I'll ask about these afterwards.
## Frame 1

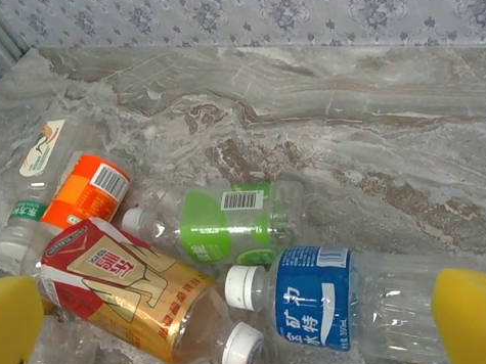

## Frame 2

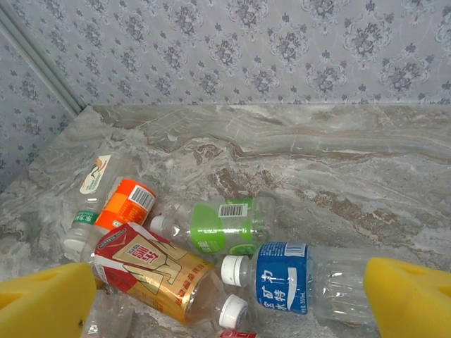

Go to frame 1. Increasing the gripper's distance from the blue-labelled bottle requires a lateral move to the left.
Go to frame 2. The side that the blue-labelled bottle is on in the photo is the right.
